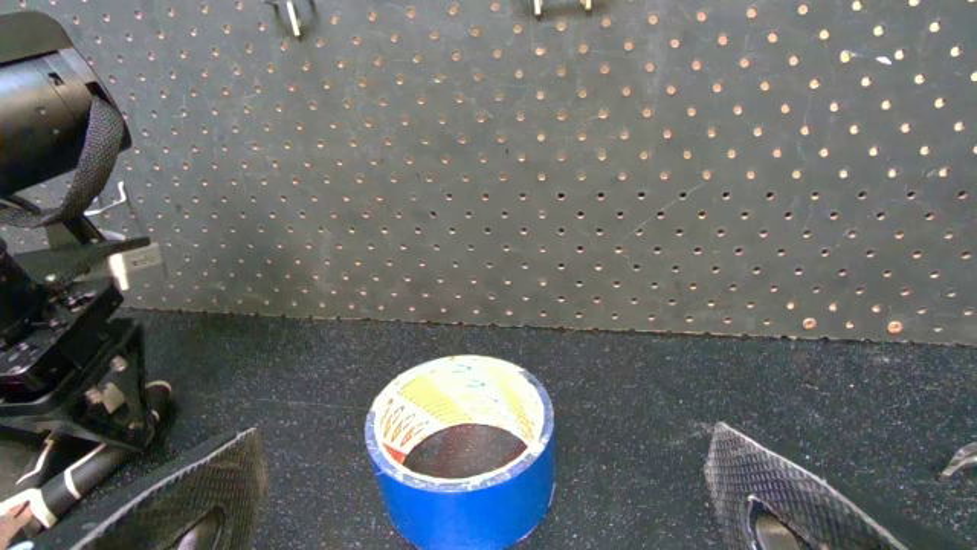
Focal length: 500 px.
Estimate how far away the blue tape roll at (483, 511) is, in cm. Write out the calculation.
True span: about 8.4 cm
Edge pixels: (370, 454), (553, 450)
Span in pixels = sqrt((553 - 370)^2 + (454 - 450)^2) = 183 px
Distance from the camera = focal length * true span / span in pixels = 500 * 8.4 / 183 = 23.0 cm
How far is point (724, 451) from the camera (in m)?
0.09
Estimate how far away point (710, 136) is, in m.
0.30
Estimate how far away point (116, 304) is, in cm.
27.5
